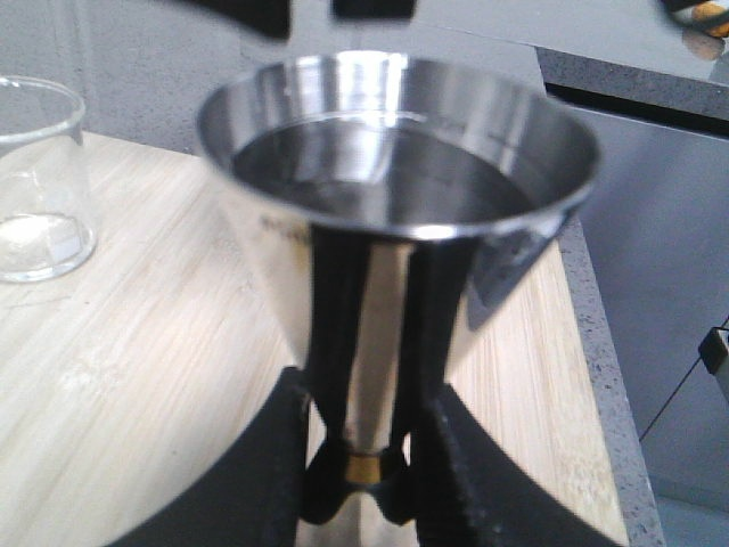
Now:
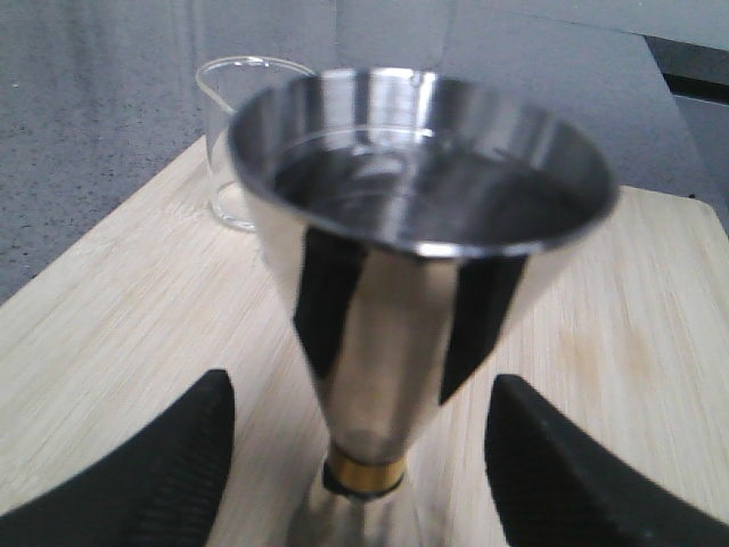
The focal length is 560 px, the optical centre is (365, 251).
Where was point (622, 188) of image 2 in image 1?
hidden
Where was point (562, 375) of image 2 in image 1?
hidden
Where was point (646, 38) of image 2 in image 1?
[537, 49]
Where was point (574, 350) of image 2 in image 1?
hidden
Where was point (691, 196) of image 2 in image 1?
hidden
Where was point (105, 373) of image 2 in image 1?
out of view
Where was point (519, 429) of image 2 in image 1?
on the gripper
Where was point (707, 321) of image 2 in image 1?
[523, 367]
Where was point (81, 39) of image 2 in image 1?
out of view
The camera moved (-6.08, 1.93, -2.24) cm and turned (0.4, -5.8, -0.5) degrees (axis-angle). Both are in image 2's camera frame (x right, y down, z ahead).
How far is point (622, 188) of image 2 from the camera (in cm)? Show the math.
Match in image 1: hidden, so can't triangulate
Depth ≈ 33.1 cm
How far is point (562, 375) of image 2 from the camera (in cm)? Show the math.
Match in image 1: hidden, so can't triangulate
Depth ≈ 21.0 cm
